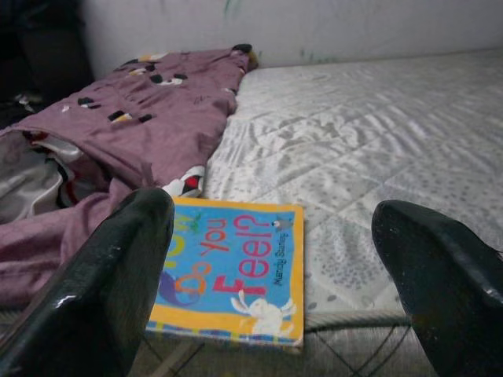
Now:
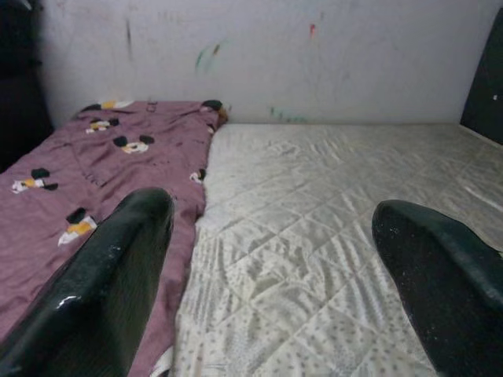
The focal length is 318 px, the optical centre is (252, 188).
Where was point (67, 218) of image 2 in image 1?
[109, 117]
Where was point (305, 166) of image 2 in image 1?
[336, 83]
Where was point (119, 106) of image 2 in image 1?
[155, 58]
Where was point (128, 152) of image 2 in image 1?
[163, 85]
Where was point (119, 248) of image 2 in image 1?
on the gripper
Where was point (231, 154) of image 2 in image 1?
[261, 82]
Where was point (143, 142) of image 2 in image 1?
[177, 78]
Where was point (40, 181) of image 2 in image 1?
[85, 105]
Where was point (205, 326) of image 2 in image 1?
[236, 164]
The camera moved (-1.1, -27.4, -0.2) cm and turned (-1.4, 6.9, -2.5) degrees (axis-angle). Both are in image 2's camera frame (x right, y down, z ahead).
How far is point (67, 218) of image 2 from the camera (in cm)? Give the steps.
Match in image 1: (109, 117)
Lens distortion: small
With the camera's turn undone = (109, 117) rotated by (1.4, -6.9, 2.5) degrees = (63, 96)
Parallax in y = 96 - 218 = -122 px
Pixels from centre = 96 - 188 = -92 px
Depth = (focal length * move down - pixels from centre * move ahead) / parallax = (318 * (-27.4) - (-92) * (-0.2)) / (-122) = (-8713.2 - 18.4) / (-122) = -8731.6 / (-122) = 71.6 cm
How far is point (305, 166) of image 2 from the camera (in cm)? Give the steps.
Match in image 1: (336, 83)
Lens distortion: small
With the camera's turn undone = (336, 83) rotated by (1.4, -6.9, 2.5) degrees = (301, 80)
Parallax in y = 80 - 166 = -86 px
Pixels from centre = 80 - 188 = -108 px
Depth = (focal length * move down - pixels from centre * move ahead) / parallax = (318 * (-27.4) - (-108) * (-0.2)) / (-86) = (-8713.2 - 21.6) / (-86) = -8734.8 / (-86) = 101.6 cm
